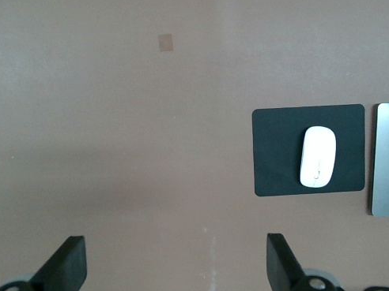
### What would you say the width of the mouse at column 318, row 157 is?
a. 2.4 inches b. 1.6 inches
a

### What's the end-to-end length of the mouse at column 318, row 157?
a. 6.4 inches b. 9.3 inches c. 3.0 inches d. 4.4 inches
d

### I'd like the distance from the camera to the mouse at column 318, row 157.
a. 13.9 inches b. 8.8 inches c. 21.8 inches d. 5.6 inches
c

